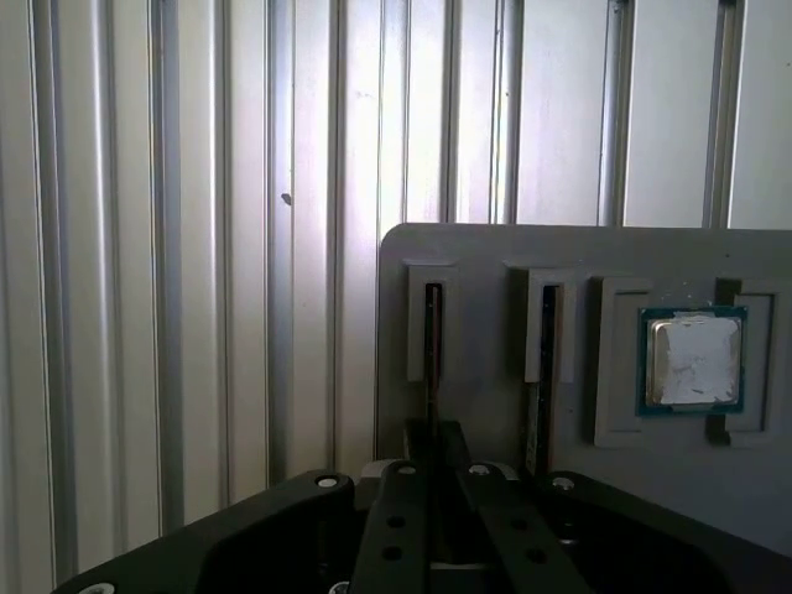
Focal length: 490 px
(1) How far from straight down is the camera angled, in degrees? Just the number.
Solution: 4
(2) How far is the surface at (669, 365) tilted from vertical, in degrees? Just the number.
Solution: 87
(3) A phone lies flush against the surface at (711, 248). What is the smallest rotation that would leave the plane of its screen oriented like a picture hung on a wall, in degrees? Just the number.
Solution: 81
